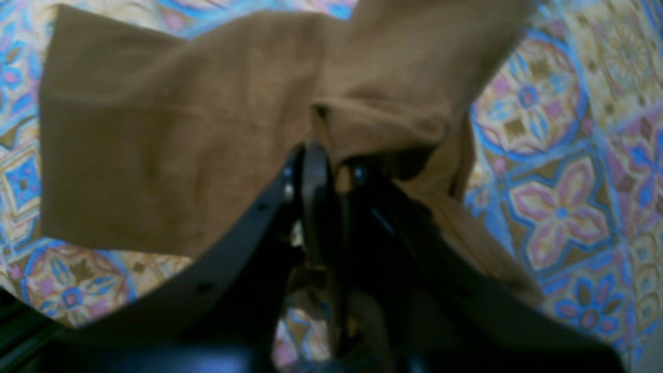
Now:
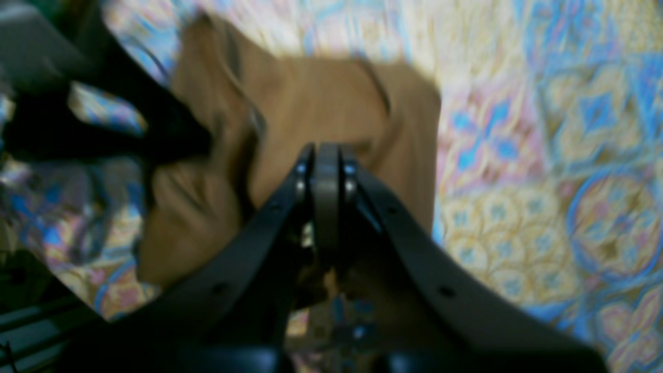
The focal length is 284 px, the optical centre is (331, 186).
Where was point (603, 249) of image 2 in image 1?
[512, 127]
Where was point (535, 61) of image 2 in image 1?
out of view
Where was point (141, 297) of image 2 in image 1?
[57, 285]
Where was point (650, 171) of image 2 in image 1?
[554, 33]
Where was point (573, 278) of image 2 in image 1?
[485, 163]
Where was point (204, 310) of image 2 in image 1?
on the gripper
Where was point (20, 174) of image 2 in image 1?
out of view
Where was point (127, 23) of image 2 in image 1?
out of view
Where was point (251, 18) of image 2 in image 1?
out of view
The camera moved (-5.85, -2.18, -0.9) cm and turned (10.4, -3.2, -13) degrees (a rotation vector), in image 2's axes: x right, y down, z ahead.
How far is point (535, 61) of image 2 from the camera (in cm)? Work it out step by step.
Same point in image 1: out of view, so can't triangulate
Estimated depth ≈ 23.1 cm
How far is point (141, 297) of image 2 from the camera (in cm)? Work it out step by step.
Same point in image 1: (57, 285)
Lens distortion: small
Without the rotation = (57, 285) rotated by (-10.4, 3.2, 13) degrees = (50, 274)
Disparity in x = 50 − 141 = -91 px
Pixels from centre = 50 − 331 = -281 px
Depth = (focal length × move right − pixels from centre × move ahead) ÷ disparity = (284 × (-5.85) − (-281) × (-0.9)) ÷ (-91) = (-1661.4 − 252.9) ÷ (-91) = -1914.3 ÷ (-91) = 21.0 cm
